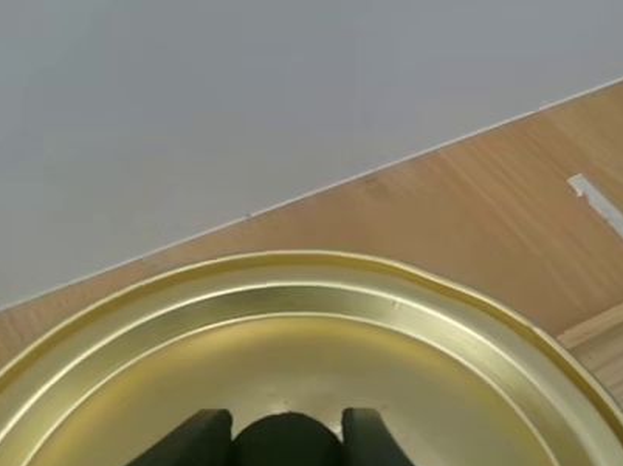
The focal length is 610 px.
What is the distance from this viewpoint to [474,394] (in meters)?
0.153

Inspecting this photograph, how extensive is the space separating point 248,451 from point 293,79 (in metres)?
0.216

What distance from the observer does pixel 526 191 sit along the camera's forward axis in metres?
0.355

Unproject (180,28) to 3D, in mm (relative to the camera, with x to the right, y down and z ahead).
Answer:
(-51, -80, 246)

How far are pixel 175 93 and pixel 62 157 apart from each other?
55mm

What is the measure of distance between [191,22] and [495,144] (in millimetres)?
212

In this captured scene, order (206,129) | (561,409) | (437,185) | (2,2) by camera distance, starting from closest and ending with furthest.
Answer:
(561,409)
(2,2)
(206,129)
(437,185)

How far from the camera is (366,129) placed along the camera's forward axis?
13.31 inches

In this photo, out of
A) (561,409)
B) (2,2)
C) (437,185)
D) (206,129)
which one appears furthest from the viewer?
(437,185)

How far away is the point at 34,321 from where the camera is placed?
0.310 metres

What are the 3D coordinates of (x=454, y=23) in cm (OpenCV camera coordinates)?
(7.3, -10.5, 30.8)

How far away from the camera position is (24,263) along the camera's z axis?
30.2cm

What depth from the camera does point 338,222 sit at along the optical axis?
1.132 ft

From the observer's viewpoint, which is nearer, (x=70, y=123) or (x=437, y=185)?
(x=70, y=123)

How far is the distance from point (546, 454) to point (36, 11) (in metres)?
0.214

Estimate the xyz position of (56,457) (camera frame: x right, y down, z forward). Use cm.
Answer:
(-6.1, 5.4, 14.4)

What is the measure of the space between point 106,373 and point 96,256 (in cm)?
17.9

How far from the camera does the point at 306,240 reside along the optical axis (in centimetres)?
33.7

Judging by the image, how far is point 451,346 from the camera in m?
0.160

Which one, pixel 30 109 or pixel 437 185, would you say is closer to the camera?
pixel 30 109

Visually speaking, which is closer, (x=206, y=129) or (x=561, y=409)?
(x=561, y=409)

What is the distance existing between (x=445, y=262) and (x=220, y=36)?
16.1 cm

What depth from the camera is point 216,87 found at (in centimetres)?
27.5
